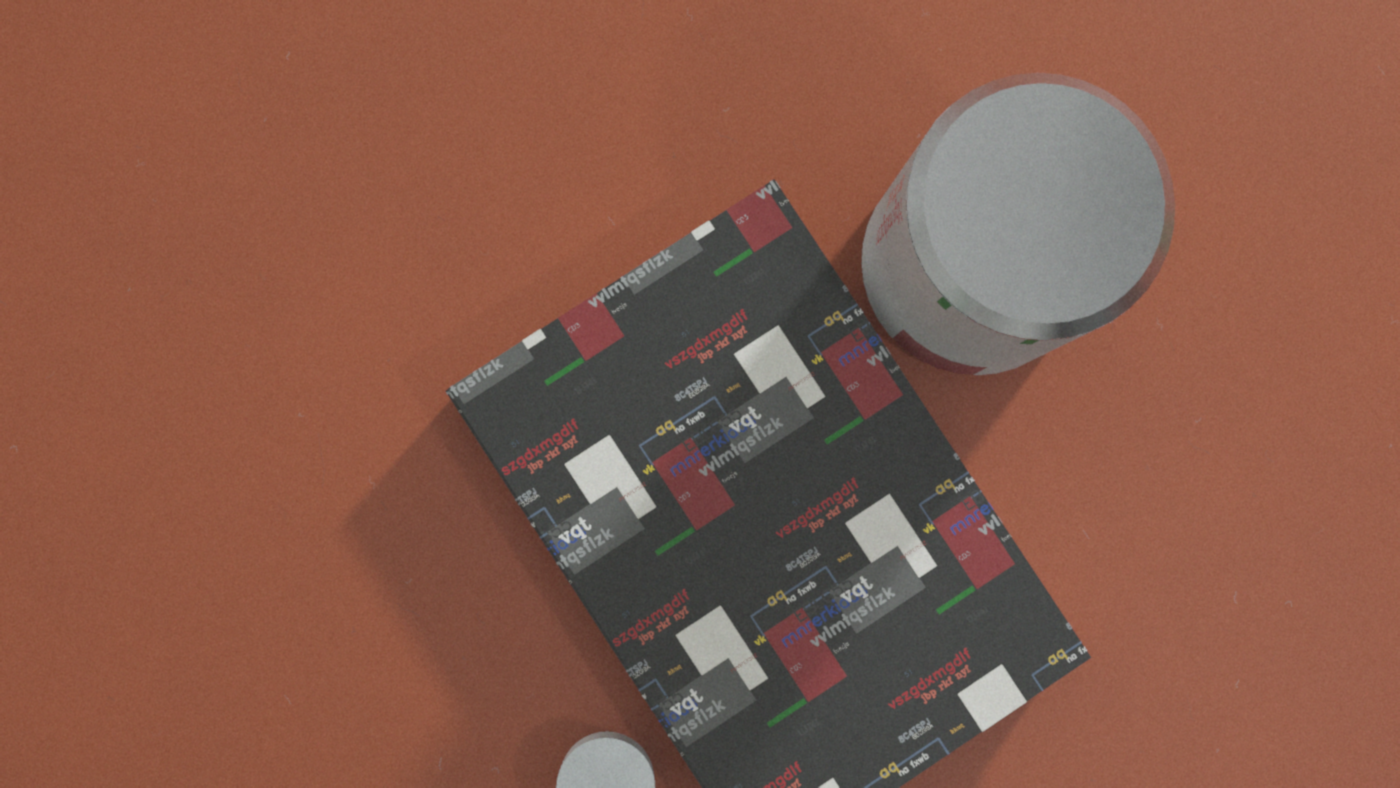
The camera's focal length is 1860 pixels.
Q: What's the camera depth reading for the can at pixel <1018, 225>? Reply in plain English.
A: Looking through the camera, the can at pixel <1018, 225> is about 50.4 centimeters away.
Q: From where this photo was taken, how far away is the point at <655, 359>? Reply in plain English.
A: From the lens, the point at <655, 359> is about 58.3 centimeters away.
Q: Would the point at <720, 370> be more than 100 centimeters from the camera in this shot?
A: No
Q: What is the depth value of the book at pixel <767, 515>? Reply in plain English.
A: From where the picture was taken, the book at pixel <767, 515> is about 58.0 centimeters away.
Q: How far away from the viewer does the point at <435, 579> sit? Reply in plain English.
A: The range from the camera to the point at <435, 579> is 59.9 centimeters.
Q: Can you tell how far the point at <569, 542> is from the camera? Reply in plain English.
A: The distance from the camera to the point at <569, 542> comes out to 57.7 centimeters.
Q: how far between the can at pixel <1018, 225> and the point at <510, 543>
Reply in plain English.
A: The estimated distance from the point at <510, 543> to the can at pixel <1018, 225> is 20.0 centimeters.
